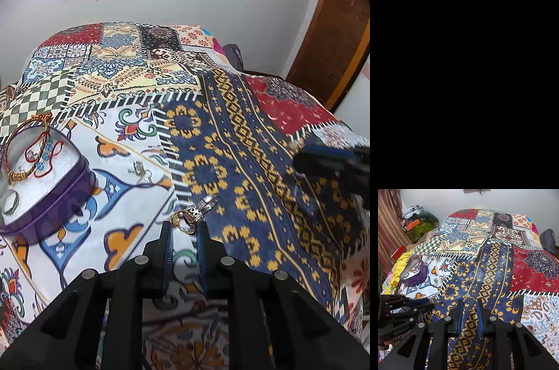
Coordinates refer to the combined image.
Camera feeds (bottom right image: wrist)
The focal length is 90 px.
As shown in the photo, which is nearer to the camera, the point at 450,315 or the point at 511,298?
the point at 450,315

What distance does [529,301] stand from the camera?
0.341 feet

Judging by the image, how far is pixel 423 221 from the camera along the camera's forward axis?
1.191m

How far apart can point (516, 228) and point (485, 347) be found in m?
0.629

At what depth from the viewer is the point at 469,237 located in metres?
0.275

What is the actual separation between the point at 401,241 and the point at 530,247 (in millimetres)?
2040

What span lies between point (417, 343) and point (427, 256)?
31.1cm

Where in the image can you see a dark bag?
[547,238]

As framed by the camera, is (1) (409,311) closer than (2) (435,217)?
Yes

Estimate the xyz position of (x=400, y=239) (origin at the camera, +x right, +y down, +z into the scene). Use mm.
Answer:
(-1411, -836, 1223)

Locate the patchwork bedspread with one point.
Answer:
[499, 267]

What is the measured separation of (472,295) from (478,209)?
2.502 feet

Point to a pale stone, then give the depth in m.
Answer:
(469, 303), 0.168 m

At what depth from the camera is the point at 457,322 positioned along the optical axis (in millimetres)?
73

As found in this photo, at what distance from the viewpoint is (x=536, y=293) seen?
0.366 ft

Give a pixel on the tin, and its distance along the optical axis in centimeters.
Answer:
[415, 274], 20.3 centimeters

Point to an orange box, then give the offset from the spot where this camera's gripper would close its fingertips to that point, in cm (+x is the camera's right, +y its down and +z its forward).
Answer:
(413, 224), offset (-97.4, -102.1, 93.7)

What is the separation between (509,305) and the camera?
125 millimetres

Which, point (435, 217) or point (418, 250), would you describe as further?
point (435, 217)

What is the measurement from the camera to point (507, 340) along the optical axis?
0.048 m

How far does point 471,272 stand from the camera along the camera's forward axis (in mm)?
218

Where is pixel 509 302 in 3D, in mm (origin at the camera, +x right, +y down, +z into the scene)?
(71, 39, 133)
